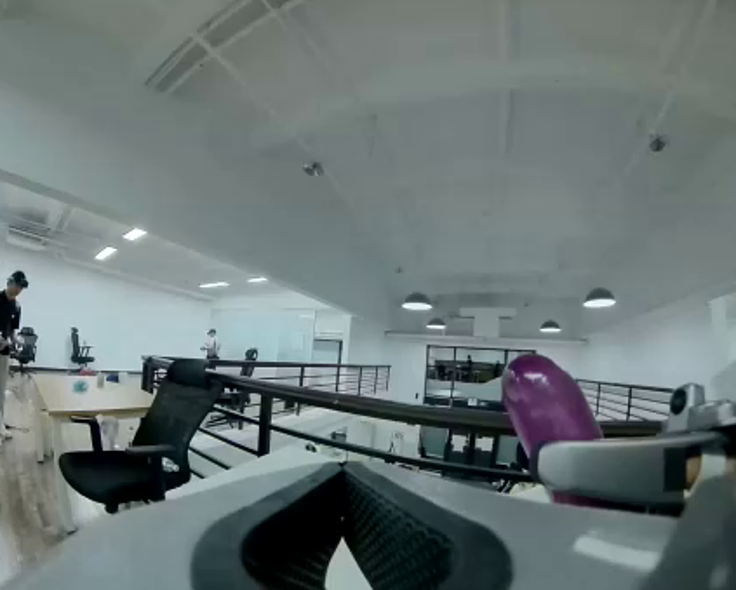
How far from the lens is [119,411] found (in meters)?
1.017

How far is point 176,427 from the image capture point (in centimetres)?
109.9

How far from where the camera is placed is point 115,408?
1.011m

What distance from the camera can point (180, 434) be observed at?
107.1cm

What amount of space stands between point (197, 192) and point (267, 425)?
7.152ft

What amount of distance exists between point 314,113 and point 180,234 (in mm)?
1710

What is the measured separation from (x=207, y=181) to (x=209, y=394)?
2.024 m

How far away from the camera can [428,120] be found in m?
2.500

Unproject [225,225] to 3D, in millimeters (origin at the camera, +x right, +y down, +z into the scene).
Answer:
(-1421, -747, 2453)

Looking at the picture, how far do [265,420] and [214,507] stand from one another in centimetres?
138.5

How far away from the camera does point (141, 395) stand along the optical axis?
1.353 meters

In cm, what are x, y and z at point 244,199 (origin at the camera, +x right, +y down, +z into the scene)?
(-128.8, -106.0, 261.6)

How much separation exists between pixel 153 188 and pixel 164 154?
1.083 feet

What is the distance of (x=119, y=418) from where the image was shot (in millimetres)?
1010

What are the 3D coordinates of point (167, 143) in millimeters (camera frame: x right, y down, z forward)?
(-1665, -1389, 1808)

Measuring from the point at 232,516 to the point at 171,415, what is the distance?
65.27 inches

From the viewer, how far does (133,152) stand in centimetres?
155.6

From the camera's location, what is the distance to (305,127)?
2519mm
